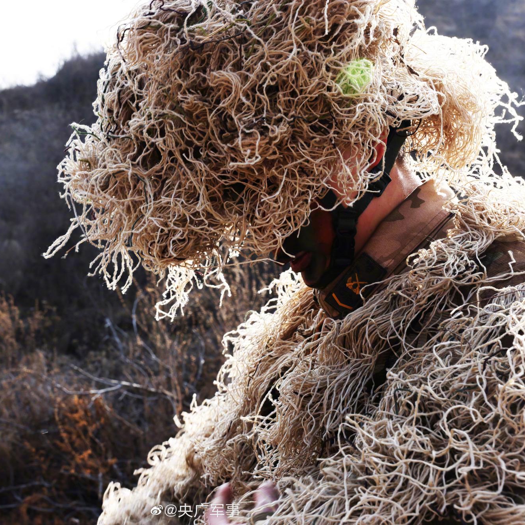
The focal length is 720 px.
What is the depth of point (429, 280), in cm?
59.3
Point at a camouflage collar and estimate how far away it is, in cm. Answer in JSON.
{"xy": [388, 248], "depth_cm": 63.6}
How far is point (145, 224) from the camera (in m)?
0.619
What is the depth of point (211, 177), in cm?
60.6
